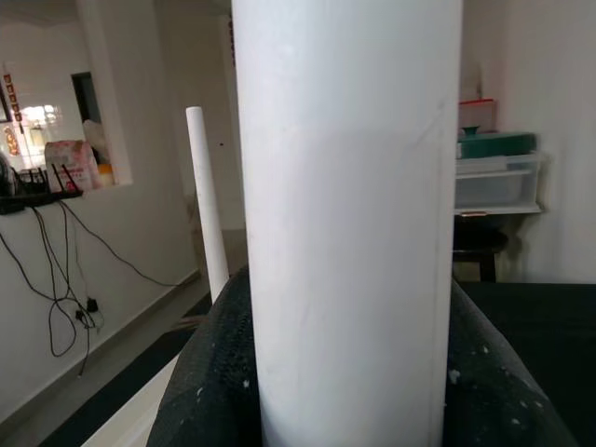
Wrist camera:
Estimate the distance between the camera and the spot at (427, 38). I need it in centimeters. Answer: It's about 5.9 centimetres away.
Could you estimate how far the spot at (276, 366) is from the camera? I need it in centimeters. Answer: About 5.9 centimetres from the camera.
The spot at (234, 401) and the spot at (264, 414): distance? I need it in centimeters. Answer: Estimated: 0.6 centimetres.
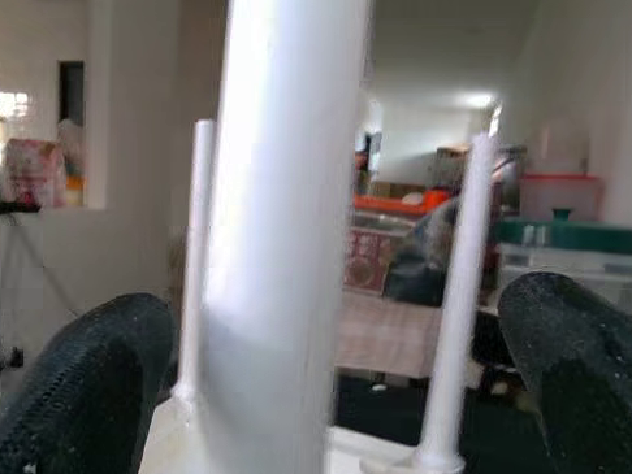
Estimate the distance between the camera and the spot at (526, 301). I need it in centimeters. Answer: It's about 9.4 centimetres away.
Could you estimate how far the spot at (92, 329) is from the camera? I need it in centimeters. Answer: About 7.6 centimetres from the camera.
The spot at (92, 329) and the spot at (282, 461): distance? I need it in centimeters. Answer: Estimated: 4.4 centimetres.
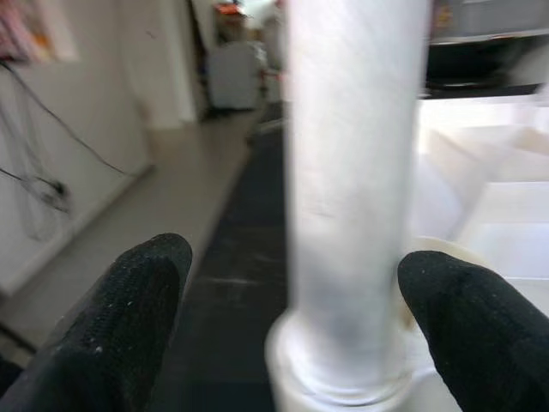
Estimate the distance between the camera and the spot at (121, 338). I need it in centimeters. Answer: It's about 6.1 centimetres away.
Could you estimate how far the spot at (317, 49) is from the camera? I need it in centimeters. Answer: About 8.7 centimetres from the camera.
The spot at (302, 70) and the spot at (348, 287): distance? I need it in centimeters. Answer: Estimated: 6.5 centimetres.
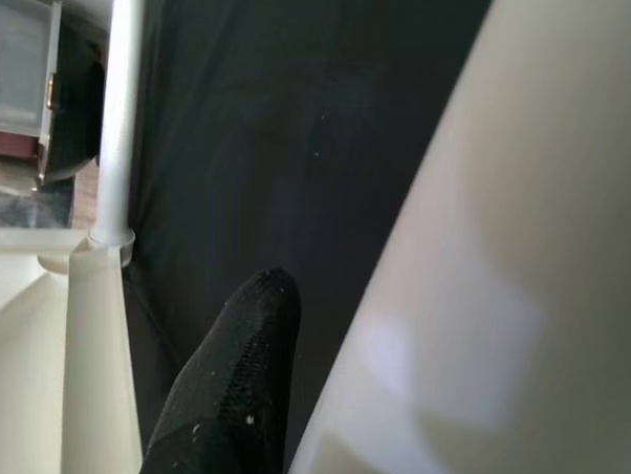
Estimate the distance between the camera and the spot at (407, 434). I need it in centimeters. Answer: It's about 6.6 centimetres away.
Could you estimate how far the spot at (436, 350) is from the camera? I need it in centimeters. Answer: About 6.5 centimetres from the camera.
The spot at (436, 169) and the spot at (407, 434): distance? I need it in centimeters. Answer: Estimated: 4.2 centimetres.
